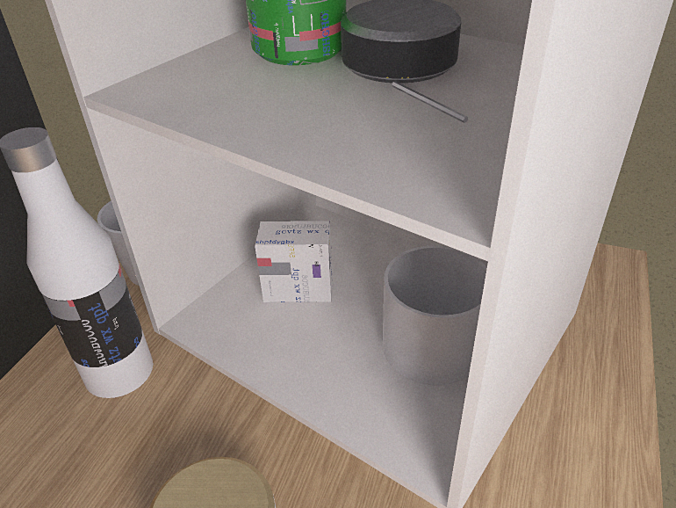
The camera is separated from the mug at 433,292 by 540 mm.
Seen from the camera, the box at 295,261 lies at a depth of 542 mm.
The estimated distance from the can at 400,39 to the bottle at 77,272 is 275 mm.
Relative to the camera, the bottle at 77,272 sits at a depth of 418 mm.
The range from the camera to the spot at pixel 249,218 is 608 mm.
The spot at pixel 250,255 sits 632 mm from the camera.
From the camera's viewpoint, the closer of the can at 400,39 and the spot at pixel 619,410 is the can at 400,39.
